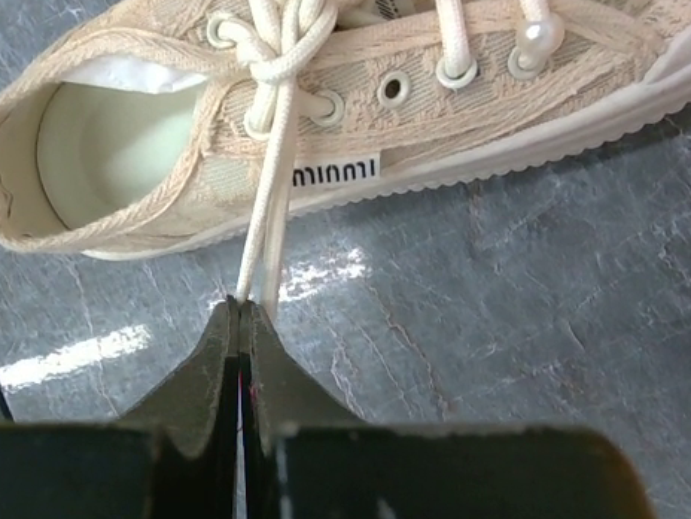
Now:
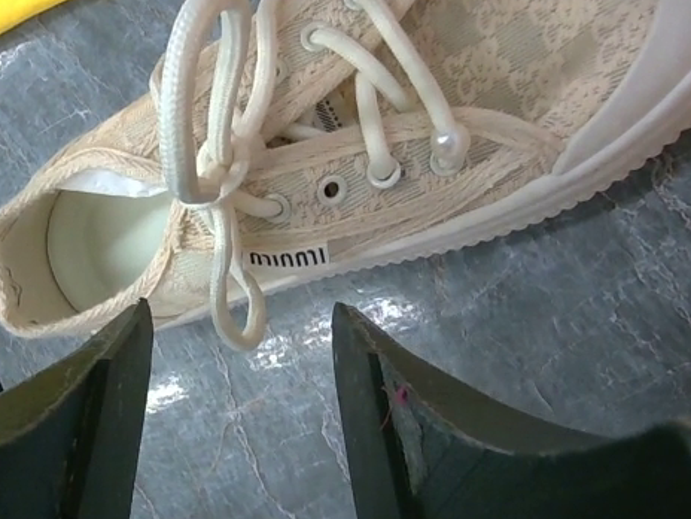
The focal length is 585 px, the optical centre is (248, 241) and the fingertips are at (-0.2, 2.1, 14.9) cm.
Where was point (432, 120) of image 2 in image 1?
[523, 6]
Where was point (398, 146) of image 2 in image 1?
[476, 40]
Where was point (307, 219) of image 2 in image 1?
[362, 123]
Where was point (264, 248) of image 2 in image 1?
[306, 156]
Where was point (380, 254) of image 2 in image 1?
[425, 172]
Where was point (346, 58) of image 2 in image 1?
out of view
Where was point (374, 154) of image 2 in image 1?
[450, 46]
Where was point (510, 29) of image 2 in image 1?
out of view
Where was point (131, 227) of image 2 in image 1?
[139, 134]
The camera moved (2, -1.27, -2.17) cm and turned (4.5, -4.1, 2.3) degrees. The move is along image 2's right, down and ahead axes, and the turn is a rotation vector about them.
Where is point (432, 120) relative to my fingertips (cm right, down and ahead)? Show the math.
In image 1: (523, 6)
Lens distortion: small
Without the rotation = (523, 6) rotated by (-4.5, 4.1, -2.3) degrees = (558, 39)
Disparity in x = 558 - 432 = 126 px
Pixels from centre = 558 - 248 = 310 px
Depth = (focal length * move right - pixels from centre * move ahead) / disparity = (585 * 2 - 310 * (-2.17)) / 126 = (1170 - (-672.7)) / 126 = 1842.7 / 126 = 14.6 cm
Right of the camera = (x - centre x) * depth / focal length = (432 - 248) * 14.6 / 585 = 4.6 cm
Down from the camera = (y - centre y) * depth / focal length = (120 - 241) * 14.6 / 585 = -3.0 cm
Offset = (right, down, depth) - fingertips = (4.6, -3.0, 14.6) - (-0.2, 2.1, 14.9) = (4.8, -5.1, -0.3) cm
If I closed now, would that point be between the fingertips? no
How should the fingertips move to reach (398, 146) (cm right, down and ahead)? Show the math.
In image 1: (476, 40)
Lens distortion: small
Without the rotation = (476, 40) rotated by (-4.5, 4.1, -2.3) degrees = (512, 75)
Disparity in x = 512 - 398 = 114 px
Pixels from centre = 512 - 248 = 264 px
Depth = (focal length * move right - pixels from centre * move ahead) / disparity = (585 * 2 - 264 * (-2.17)) / 114 = (1170 - (-572.88)) / 114 = 1742.88 / 114 = 15.3 cm
Right of the camera = (x - centre x) * depth / focal length = (398 - 248) * 15.3 / 585 = 3.9 cm
Down from the camera = (y - centre y) * depth / focal length = (146 - 241) * 15.3 / 585 = -2.5 cm
Offset = (right, down, depth) - fingertips = (3.9, -2.5, 15.3) - (-0.2, 2.1, 14.9) = (4.1, -4.6, 0.4) cm
If I closed now, would that point be between the fingertips? no
